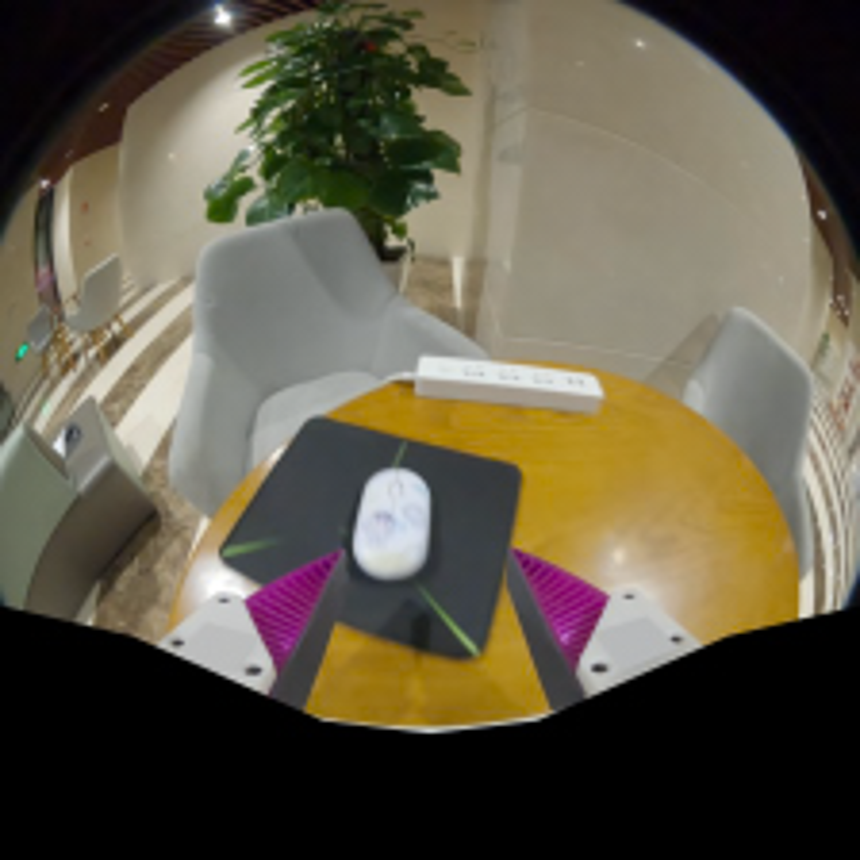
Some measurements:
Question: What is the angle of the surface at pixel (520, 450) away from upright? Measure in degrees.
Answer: 90

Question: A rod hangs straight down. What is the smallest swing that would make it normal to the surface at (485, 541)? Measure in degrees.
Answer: 1

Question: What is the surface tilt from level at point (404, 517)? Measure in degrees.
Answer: 6

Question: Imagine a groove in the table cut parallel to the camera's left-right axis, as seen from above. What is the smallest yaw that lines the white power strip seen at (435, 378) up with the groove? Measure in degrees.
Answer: 6

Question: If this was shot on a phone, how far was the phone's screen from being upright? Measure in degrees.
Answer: 47

